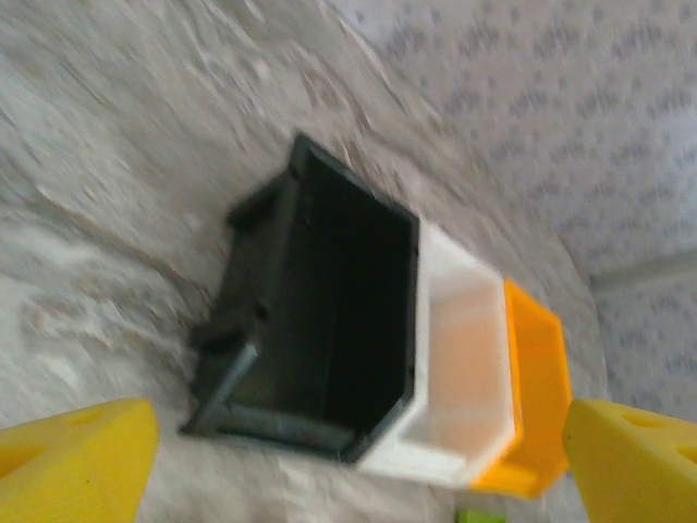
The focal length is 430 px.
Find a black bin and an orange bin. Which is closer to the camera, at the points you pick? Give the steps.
Black bin: pixel (306, 342), depth ≈ 31.7 cm
Orange bin: pixel (534, 462), depth ≈ 41.8 cm
Comparison: 31.7 < 41.8
Closer to the camera: black bin
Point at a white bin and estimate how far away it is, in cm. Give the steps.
Position in the image: (455, 425)
Opposite edges: (428, 482), (485, 263)
Span in pixels = √((485 − 428)² + (482 − 263)²) = 226 px
Real span ≈ 18.6 cm
Distance from the camera = focal length × real span ÷ span in pixels = 430 × 18.6 ÷ 226 = 35.4 cm
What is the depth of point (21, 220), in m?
0.218
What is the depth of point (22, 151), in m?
0.228
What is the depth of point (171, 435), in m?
0.237
